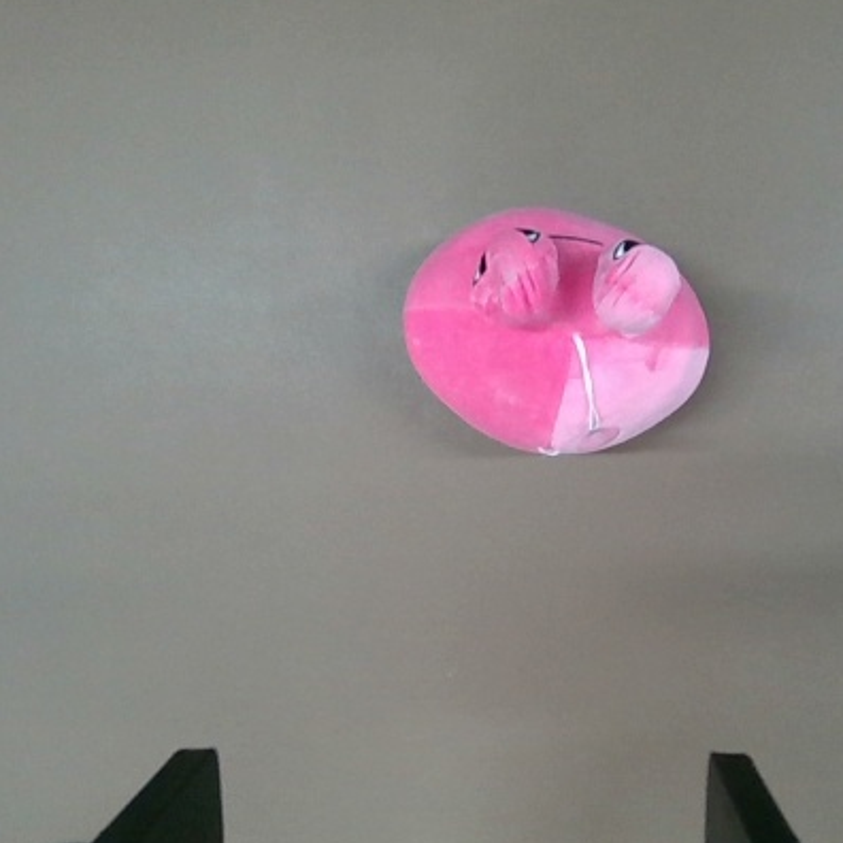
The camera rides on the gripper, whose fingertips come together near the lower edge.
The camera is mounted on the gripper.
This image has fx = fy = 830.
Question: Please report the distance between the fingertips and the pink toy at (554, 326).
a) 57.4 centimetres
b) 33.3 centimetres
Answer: b

